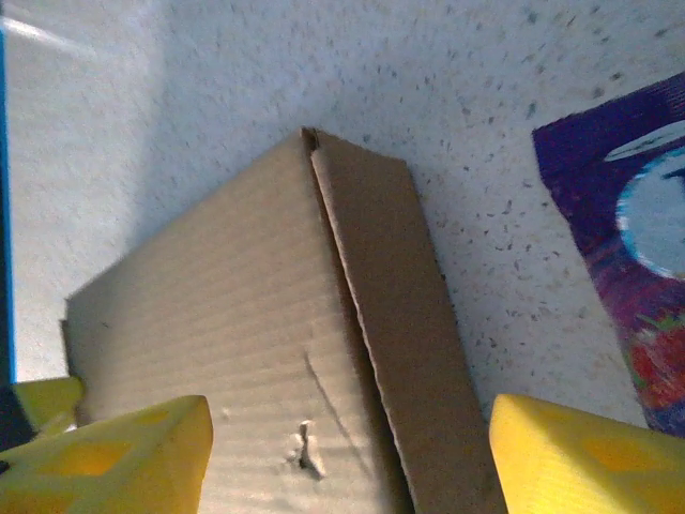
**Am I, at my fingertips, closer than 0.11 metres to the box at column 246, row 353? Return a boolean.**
true

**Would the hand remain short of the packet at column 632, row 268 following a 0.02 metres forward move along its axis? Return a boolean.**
true

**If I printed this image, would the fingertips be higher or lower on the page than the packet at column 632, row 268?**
lower

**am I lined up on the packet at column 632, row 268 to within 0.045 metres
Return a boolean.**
false

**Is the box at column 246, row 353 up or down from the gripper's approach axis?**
down

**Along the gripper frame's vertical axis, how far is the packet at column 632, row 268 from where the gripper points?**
up by 0.021 metres

